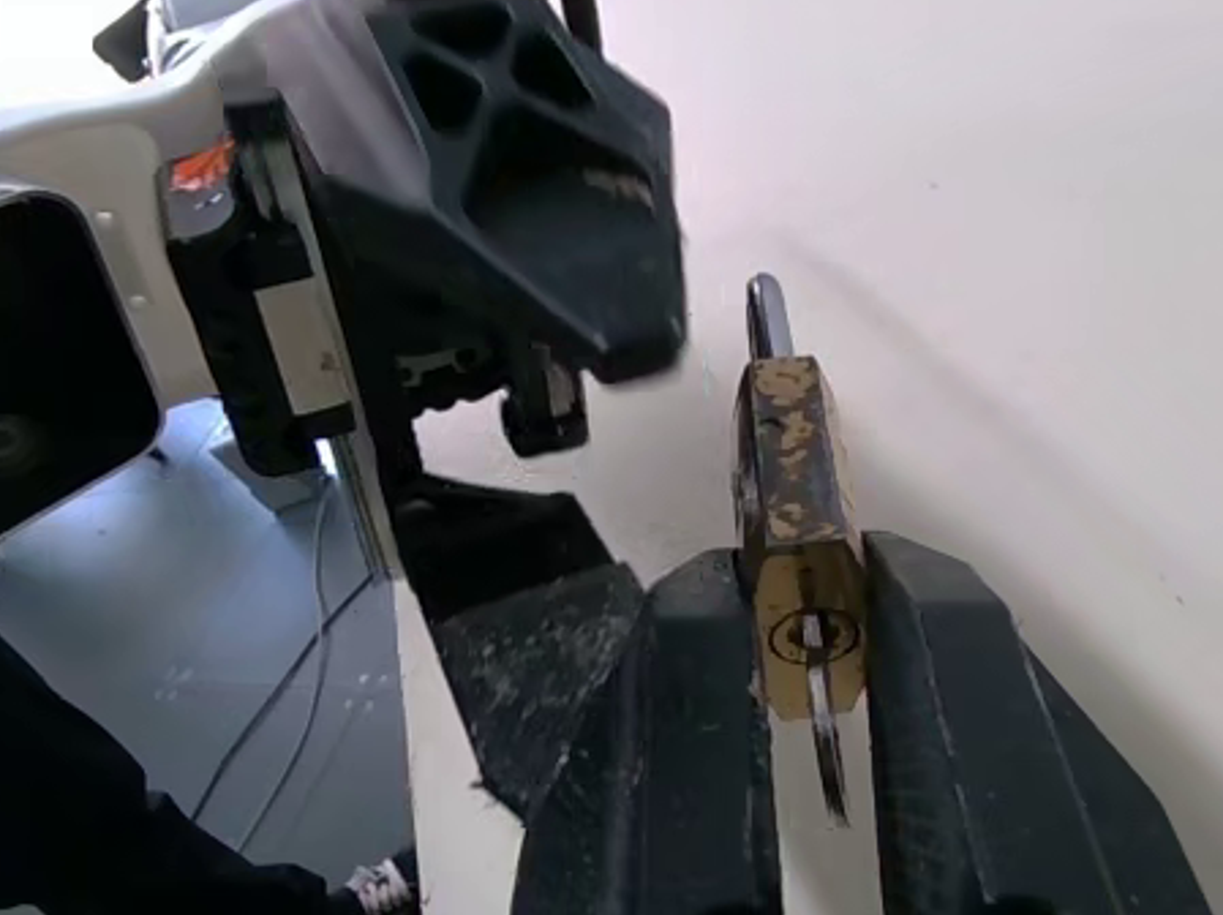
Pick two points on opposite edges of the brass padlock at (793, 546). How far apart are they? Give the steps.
Real size ≈ 1.0 cm
Edges: (741, 555), (859, 536)
Apparent size = √((859 - 741)² + (555 - 536)²) = 120 px
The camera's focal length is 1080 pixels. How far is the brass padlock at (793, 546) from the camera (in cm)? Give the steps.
Depth = focal length · real size / apparent size = 1080 · 1.0 / 120 = 9.0 cm
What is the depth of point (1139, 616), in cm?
20.7
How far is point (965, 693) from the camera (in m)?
0.070
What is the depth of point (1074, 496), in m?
0.232
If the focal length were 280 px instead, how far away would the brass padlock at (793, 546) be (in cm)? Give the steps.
Depth = focal length · real size / apparent size = 280 · 1.0 / 120 = 2.3 cm
